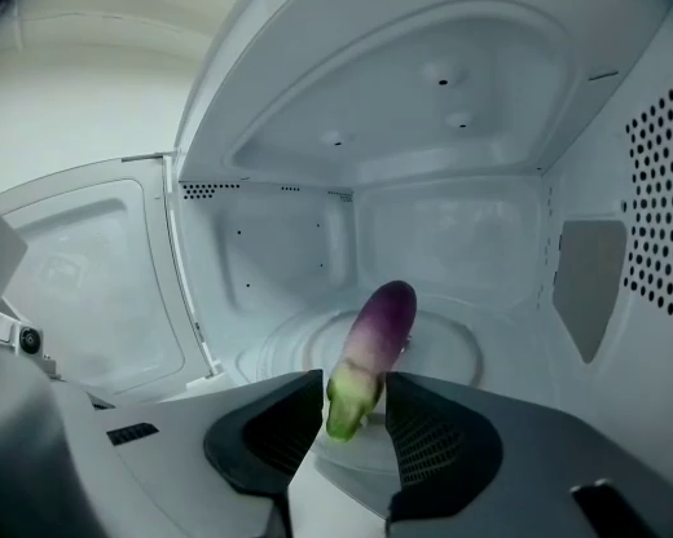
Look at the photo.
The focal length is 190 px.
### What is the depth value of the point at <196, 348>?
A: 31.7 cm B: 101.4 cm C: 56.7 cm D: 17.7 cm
D

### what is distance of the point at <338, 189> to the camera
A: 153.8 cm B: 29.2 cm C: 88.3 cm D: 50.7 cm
B

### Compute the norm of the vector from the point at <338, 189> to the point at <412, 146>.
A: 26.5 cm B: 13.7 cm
B

